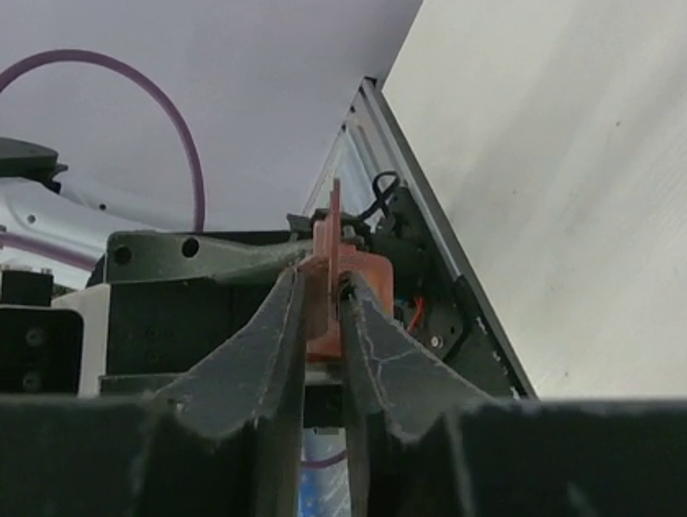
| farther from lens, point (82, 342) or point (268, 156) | Point (268, 156) |
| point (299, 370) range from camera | 116 mm |
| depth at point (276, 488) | 78 mm |
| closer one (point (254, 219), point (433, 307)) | Point (433, 307) |
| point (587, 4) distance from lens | 458 mm |
